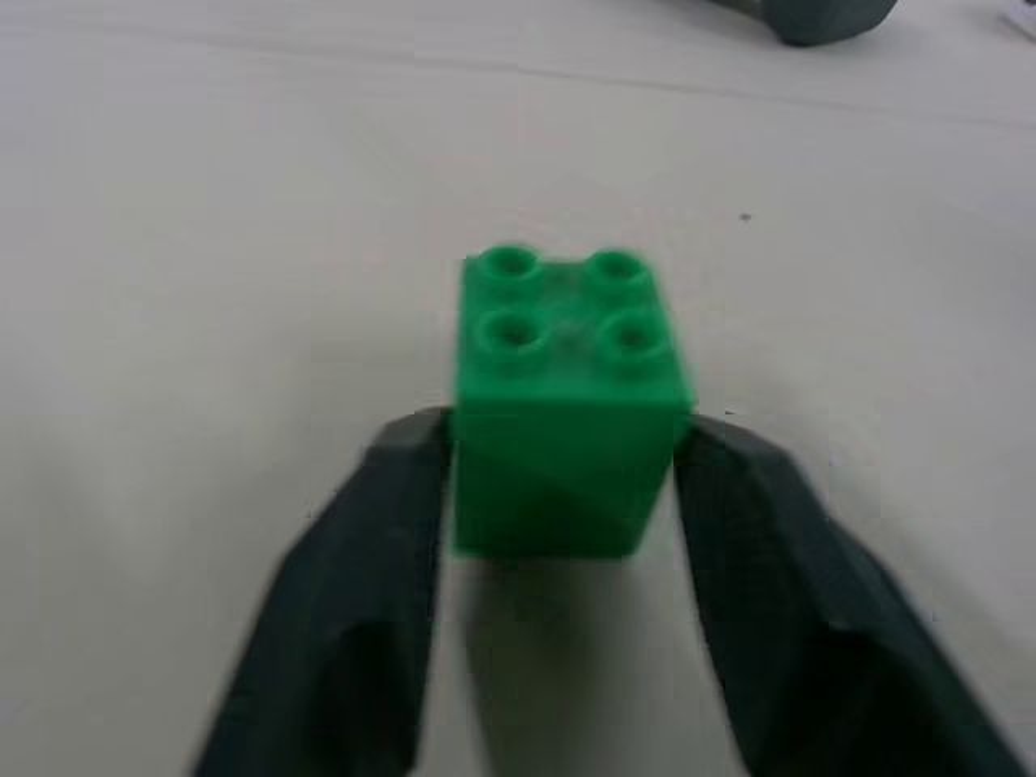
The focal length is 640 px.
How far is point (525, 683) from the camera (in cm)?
8.9
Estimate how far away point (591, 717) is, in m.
0.086
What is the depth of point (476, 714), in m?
0.087
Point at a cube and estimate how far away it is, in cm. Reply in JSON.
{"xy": [565, 397], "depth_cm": 8.4}
